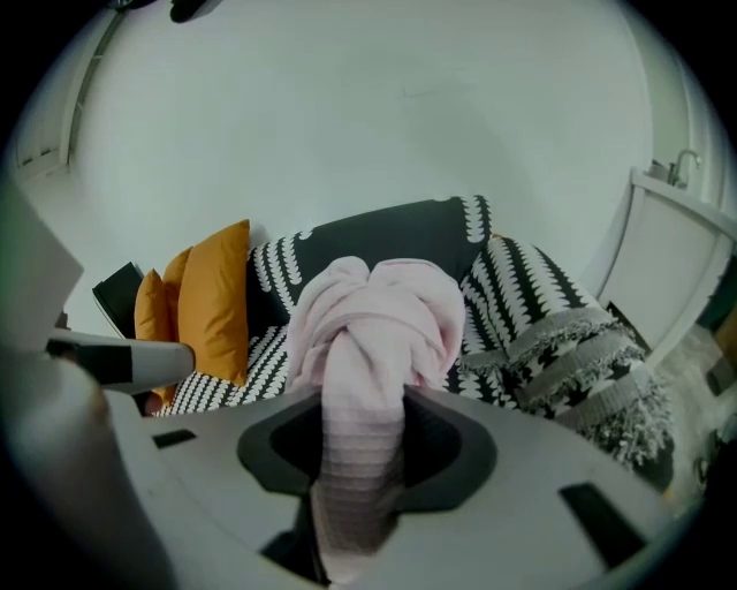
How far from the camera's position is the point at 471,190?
384mm

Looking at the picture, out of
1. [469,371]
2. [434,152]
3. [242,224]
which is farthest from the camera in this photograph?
[242,224]

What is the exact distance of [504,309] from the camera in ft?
0.932

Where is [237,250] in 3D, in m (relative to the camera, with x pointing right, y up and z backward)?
(-0.406, 0.142, -0.452)

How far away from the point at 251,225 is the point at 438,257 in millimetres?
607

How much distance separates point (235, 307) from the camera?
448 millimetres

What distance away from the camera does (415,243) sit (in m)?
0.425

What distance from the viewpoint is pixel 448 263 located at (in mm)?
425

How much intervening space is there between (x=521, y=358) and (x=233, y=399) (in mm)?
688

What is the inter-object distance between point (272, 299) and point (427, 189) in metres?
0.600

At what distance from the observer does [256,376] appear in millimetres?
433

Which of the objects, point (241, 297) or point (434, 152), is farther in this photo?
point (241, 297)

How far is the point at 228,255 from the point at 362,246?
15.85 inches

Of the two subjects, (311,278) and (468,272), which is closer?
(468,272)

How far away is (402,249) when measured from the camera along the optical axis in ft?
1.430

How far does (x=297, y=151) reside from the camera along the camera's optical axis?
0.370 meters

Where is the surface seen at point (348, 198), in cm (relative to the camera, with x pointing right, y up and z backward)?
(-5.8, 27.1, -44.2)

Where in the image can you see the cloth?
(369, 323)
